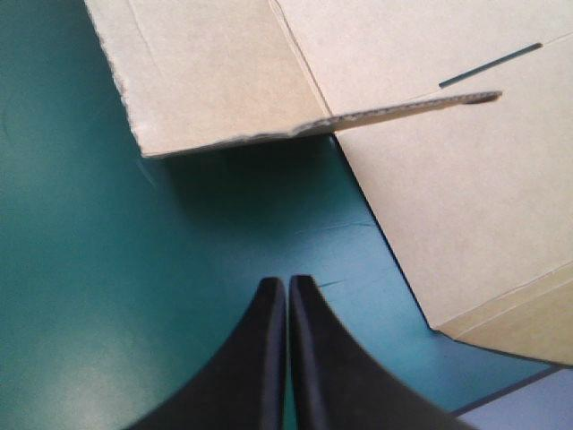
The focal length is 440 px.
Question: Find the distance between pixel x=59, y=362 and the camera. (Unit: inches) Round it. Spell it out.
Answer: Eight inches

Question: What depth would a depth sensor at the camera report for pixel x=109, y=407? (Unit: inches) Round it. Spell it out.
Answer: Eight inches

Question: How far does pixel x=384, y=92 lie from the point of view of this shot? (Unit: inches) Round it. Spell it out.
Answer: Nine inches

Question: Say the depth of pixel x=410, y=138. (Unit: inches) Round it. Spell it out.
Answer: Nine inches

